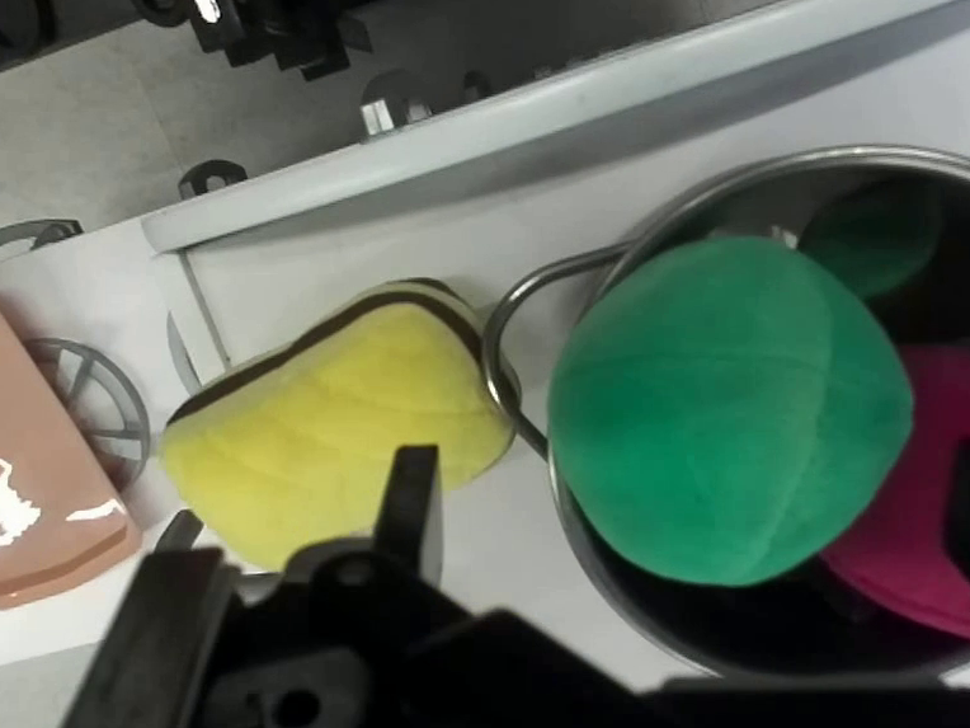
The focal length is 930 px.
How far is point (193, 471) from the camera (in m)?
0.22
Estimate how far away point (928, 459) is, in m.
0.18
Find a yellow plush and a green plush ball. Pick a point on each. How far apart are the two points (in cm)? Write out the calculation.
Yellow plush: at (281, 440), depth ≈ 20.7 cm
Green plush ball: at (731, 386), depth ≈ 14.8 cm
Difference across the image ≈ 8.8 cm
Depth difference = 20.7 − 14.8 = 5.9 cm
Straight-line distance = √(difference across the image² + depth difference²) = √(8.8² + 5.9²) = 10.6 cm
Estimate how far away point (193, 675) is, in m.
0.10
